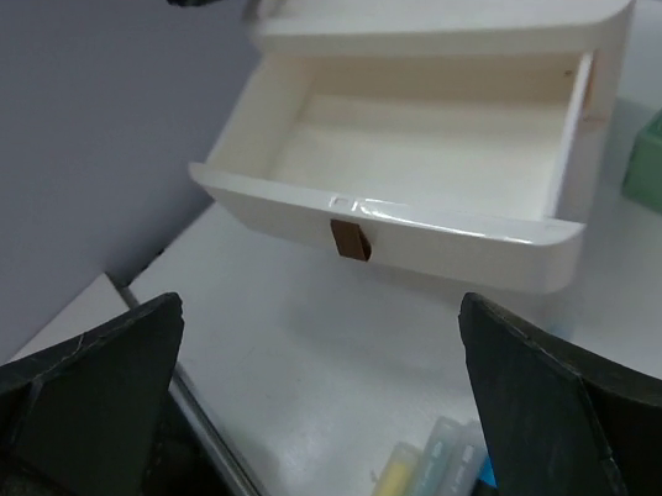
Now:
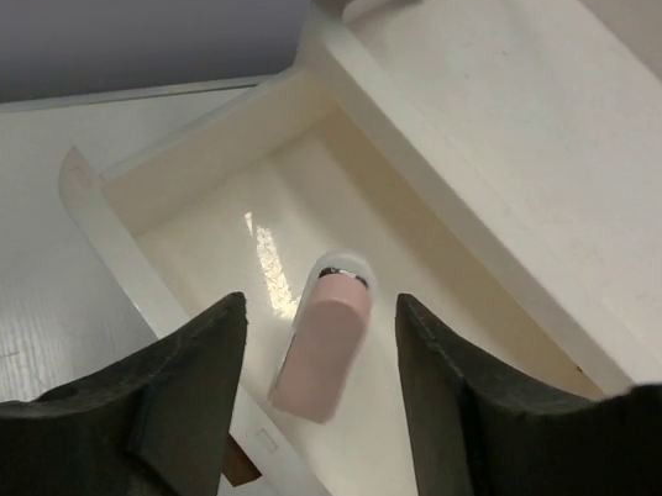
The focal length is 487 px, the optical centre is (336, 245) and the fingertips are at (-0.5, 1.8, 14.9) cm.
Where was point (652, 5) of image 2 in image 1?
out of view
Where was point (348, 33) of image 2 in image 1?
[270, 19]
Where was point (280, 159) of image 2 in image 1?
[304, 117]
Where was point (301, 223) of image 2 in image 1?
[346, 139]
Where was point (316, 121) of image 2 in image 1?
[310, 84]
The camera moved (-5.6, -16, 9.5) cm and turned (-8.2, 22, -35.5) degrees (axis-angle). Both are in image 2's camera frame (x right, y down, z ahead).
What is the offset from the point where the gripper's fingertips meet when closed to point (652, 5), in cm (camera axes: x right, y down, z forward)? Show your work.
In image 1: out of view, so can't triangulate
Estimated depth ≈ 26.9 cm
Right of the camera ≈ 17.8 cm
Down from the camera ≈ -13.5 cm
From the fingertips = (right, down, depth) − fingertips = (17.8, -13.5, 26.9) − (-0.5, 1.8, 14.9) = (18.3, -15.3, 12.0) cm
Between the fingers? no
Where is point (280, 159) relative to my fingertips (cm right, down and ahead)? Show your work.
In image 1: (304, 117)
Lens distortion: small
Without the rotation = (304, 117) rotated by (8.2, -22, 35.5) degrees = (226, -24)
Parallax in y = -24 − 159 = -183 px
Pixels from centre = -24 − 245 = -269 px
Depth = (focal length × move down − pixels from centre × move ahead) / parallax = (487 × (-16) − (-269) × 9.5) / (-183) = (-7792 − (-2555.5)) / (-183) = -5236.5 / (-183) = 28.6 cm
Right of the camera = (x − centre x) × depth / focal length = (280 − 336) × 28.6 / 487 = -3.3 cm
Down from the camera = (y − centre y) × depth / focal length = (159 − 245) × 28.6 / 487 = -5.1 cm
From the fingertips = (right, down, depth) − fingertips = (-3.3, -5.1, 28.6) − (-0.5, 1.8, 14.9) = (-2.8, -6.9, 13.7) cm
Between the fingers? no
